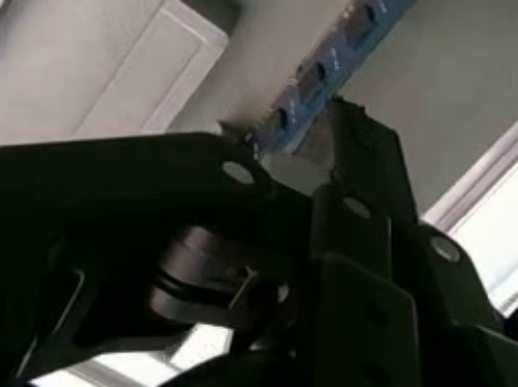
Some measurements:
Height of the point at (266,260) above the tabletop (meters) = 0.09
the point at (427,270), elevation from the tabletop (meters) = 0.09
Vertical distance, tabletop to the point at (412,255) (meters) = 0.09
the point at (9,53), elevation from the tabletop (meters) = 0.00
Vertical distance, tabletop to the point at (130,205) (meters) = 0.10
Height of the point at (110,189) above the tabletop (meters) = 0.10
